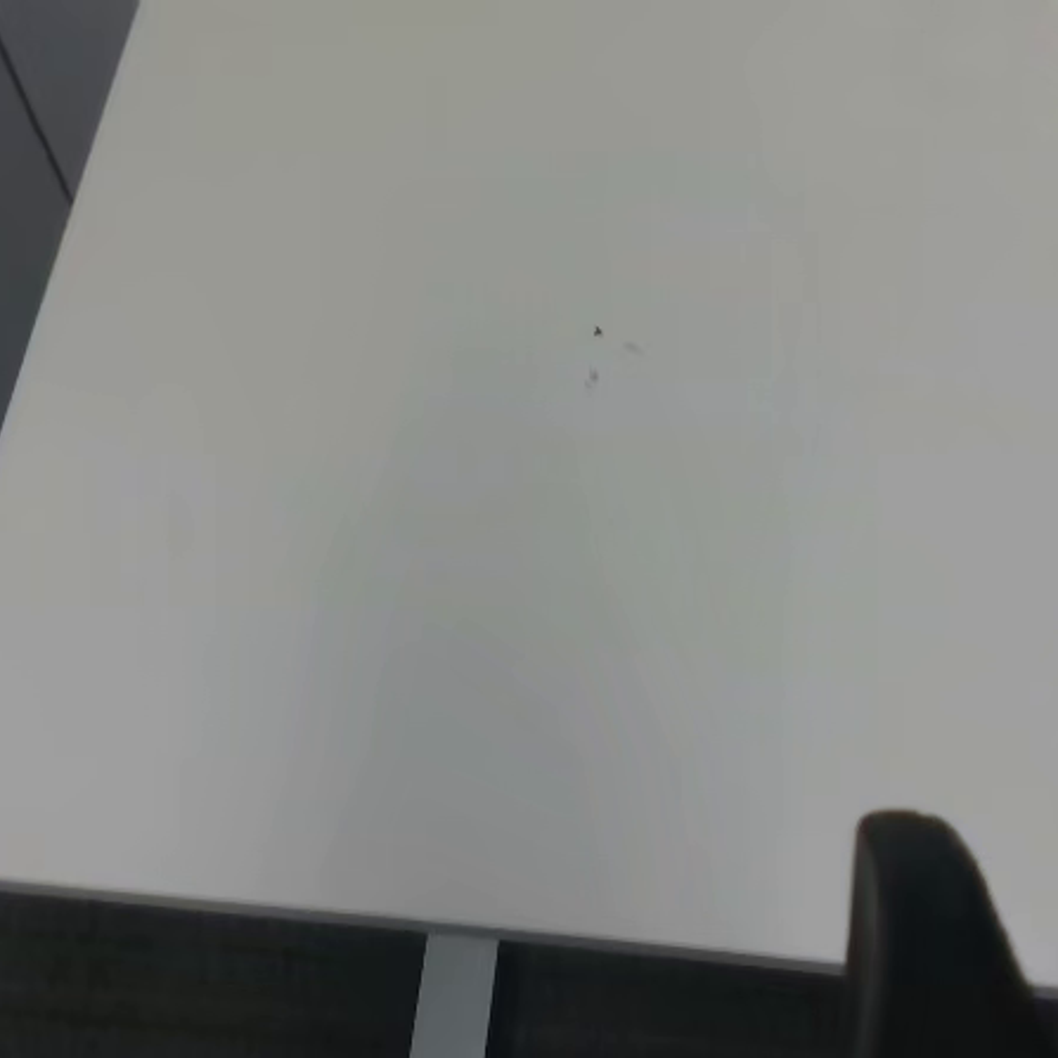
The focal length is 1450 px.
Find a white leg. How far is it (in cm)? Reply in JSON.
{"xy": [462, 976], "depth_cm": 123.2}
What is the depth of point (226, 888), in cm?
47.4
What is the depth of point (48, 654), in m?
0.51
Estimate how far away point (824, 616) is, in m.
0.51
